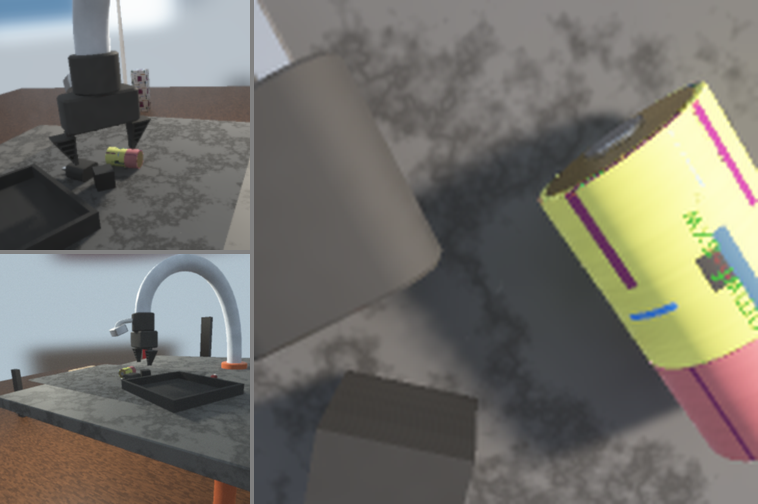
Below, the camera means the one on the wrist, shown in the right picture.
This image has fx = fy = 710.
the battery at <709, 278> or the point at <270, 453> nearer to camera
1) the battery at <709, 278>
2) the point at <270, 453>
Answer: 1
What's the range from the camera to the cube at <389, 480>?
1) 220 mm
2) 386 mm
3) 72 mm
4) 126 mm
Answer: 4
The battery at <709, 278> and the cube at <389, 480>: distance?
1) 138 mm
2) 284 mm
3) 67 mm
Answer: 3
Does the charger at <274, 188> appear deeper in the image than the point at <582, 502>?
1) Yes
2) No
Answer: 2
